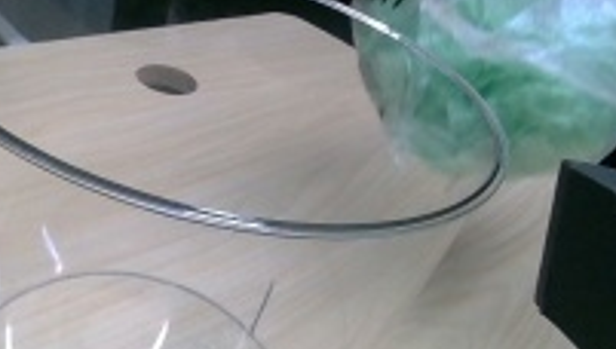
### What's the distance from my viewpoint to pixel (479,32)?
Roughly 26.5 cm from the viewpoint.

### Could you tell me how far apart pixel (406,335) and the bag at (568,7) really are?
Looks like 18.1 cm.

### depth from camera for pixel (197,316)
Around 12.8 cm.

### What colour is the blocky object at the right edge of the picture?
The blocky object at the right edge is black.

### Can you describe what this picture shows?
A thin, shiny metallic-looking loop curves above a light wood-grain surface with a round hole in it, with a translucent bag of green material behind and a dark object at the right.

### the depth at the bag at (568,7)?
Depth: 26.3 cm.

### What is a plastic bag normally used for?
Holding or carrying things

